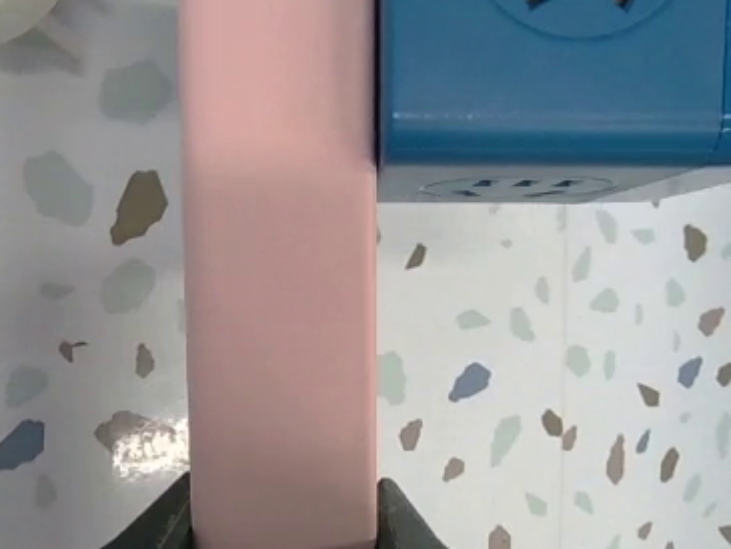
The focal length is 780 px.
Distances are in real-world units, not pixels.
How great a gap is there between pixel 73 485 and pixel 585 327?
0.20 metres

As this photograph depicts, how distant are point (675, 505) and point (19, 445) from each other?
0.29 meters

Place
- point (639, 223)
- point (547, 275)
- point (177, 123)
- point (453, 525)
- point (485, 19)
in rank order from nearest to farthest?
point (485, 19), point (177, 123), point (453, 525), point (547, 275), point (639, 223)

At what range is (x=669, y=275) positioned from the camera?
1.101 ft

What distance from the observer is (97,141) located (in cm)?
19.0

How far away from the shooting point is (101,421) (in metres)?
0.19

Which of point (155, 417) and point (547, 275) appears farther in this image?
point (547, 275)

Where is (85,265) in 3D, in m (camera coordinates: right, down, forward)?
(-0.068, -0.002, 0.188)

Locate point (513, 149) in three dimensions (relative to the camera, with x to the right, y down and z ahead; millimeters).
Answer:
(18, -15, 101)

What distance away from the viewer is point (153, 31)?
19.8cm

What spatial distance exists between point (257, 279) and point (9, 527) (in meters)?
0.12

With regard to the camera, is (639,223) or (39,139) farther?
(639,223)

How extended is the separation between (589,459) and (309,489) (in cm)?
23.0

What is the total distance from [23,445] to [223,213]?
0.363ft

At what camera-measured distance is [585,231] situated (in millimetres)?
301

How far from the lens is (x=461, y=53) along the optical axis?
0.10 meters

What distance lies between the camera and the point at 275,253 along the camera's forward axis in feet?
0.34

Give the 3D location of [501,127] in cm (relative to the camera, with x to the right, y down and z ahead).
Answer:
(1.7, -1.8, 9.9)

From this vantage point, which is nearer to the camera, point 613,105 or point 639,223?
point 613,105

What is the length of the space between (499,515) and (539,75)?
0.21m

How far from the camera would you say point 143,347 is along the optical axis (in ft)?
0.65

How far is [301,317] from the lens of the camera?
104 mm

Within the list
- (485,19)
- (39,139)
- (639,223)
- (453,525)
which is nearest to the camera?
(485,19)
